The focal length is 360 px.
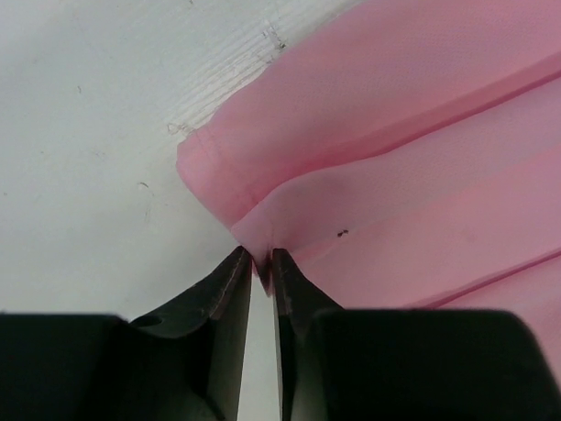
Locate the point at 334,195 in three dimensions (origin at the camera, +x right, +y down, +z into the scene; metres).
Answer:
(0.026, -0.007, 0.172)

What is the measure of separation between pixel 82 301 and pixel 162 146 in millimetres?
111

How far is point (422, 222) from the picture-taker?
18.2 cm

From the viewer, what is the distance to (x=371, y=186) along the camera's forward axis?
171 millimetres

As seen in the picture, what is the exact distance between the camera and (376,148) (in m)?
0.174

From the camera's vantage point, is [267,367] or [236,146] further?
[267,367]

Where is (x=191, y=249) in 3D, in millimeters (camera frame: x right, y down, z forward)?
(-48, 21, 192)

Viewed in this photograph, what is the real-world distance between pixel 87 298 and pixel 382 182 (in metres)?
0.180

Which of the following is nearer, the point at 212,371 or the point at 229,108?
the point at 212,371

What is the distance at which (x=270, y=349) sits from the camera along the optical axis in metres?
0.209

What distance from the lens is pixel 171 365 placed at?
4.8 centimetres

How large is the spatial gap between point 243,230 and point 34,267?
13.5 centimetres

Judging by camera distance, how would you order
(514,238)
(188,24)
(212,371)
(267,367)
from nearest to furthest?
(212,371)
(188,24)
(514,238)
(267,367)

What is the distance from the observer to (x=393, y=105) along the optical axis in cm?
16.3

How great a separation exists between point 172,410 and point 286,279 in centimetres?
5.6

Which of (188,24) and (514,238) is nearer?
(188,24)

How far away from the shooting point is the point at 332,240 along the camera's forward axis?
185mm

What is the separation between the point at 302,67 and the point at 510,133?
10.2 cm

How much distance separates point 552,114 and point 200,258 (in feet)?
0.606

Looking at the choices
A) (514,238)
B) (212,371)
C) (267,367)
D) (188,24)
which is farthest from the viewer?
(267,367)

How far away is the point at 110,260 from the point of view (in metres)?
0.199

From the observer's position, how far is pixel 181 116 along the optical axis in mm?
170

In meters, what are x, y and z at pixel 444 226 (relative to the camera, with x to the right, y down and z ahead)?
(0.083, 0.008, 0.182)
